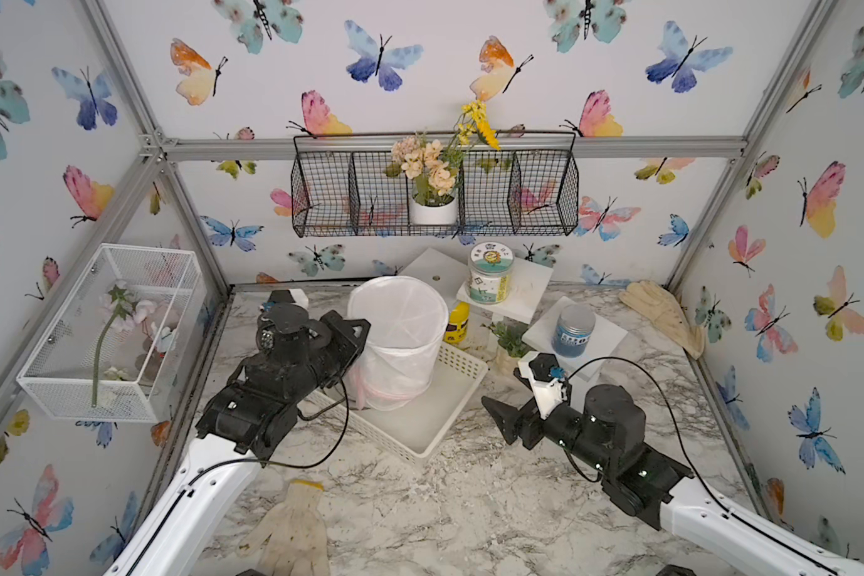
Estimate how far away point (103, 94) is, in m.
0.825
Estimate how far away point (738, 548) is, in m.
0.492
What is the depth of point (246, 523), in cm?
86.2
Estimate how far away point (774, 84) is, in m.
0.863
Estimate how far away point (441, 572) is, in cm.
81.2
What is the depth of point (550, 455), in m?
0.881
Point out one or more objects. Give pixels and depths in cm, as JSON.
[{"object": "white flower pot", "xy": [446, 214], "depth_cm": 92.9}, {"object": "pink artificial flower stem", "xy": [123, 309], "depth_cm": 76.2}, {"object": "small green potted plant", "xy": [510, 335], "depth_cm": 100.7}, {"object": "artificial flower bouquet", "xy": [432, 168], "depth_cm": 82.4}]
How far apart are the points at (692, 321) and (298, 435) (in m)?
0.987
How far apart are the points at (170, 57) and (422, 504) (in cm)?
92.6
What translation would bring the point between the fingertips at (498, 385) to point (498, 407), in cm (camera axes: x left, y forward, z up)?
0.9, -6.6, -2.5
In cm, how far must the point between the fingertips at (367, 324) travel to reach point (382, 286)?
8.6
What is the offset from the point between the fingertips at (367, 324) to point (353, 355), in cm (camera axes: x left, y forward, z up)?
0.7, -9.4, -4.3
